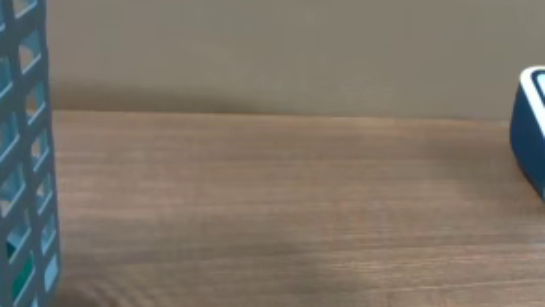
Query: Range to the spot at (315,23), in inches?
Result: About 23.3 inches.
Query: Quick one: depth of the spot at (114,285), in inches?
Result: I'd estimate 15.4 inches.
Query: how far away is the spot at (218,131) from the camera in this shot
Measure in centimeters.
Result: The spot at (218,131) sits about 58.5 centimeters away.
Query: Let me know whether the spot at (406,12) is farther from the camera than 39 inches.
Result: no
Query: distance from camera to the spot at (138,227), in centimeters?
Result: I'd say 44.6 centimeters.
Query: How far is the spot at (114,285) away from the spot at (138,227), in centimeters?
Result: 6.2 centimeters
